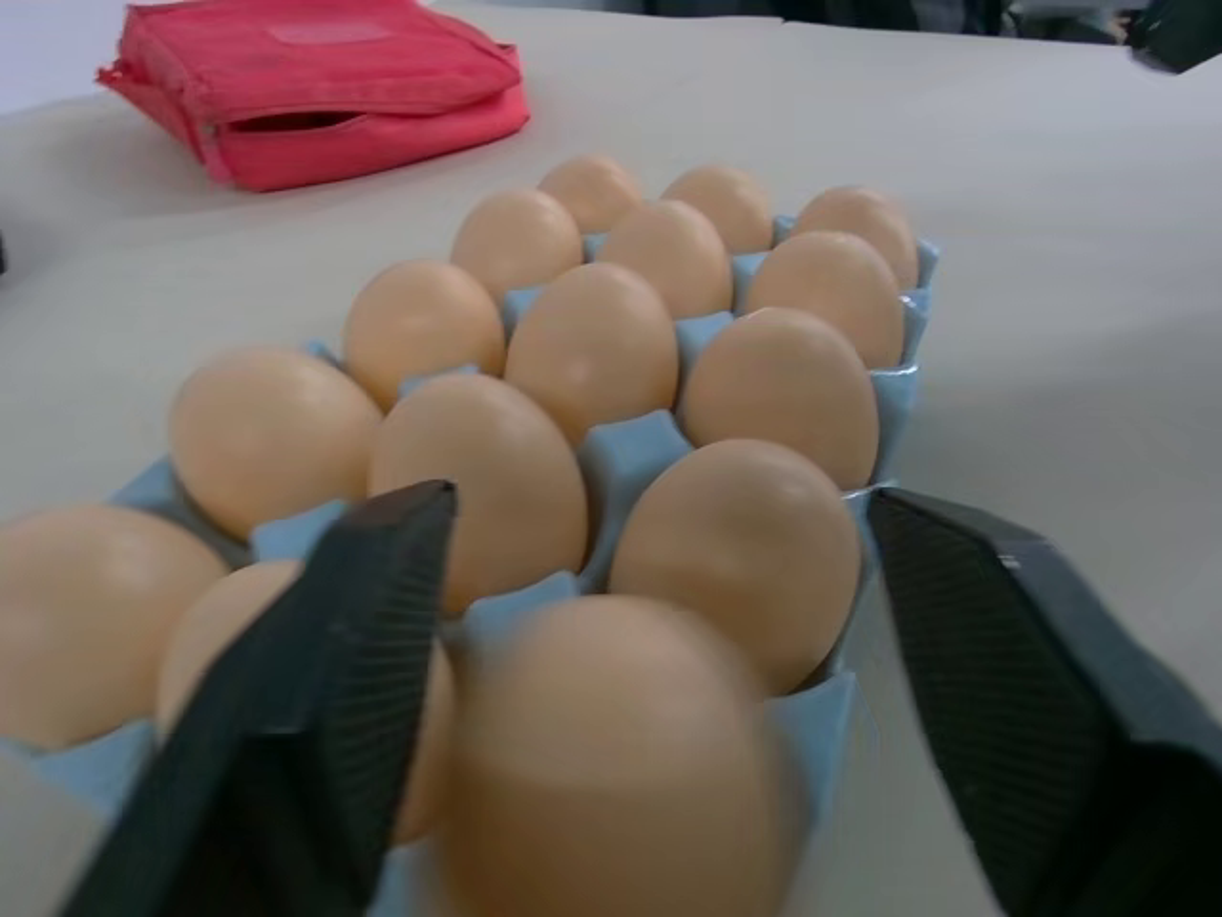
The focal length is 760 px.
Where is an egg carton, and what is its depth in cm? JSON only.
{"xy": [825, 721], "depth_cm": 10.0}
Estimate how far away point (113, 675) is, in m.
0.111
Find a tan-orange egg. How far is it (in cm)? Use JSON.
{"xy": [829, 276], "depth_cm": 18.2}
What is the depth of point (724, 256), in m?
0.201
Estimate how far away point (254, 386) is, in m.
0.146
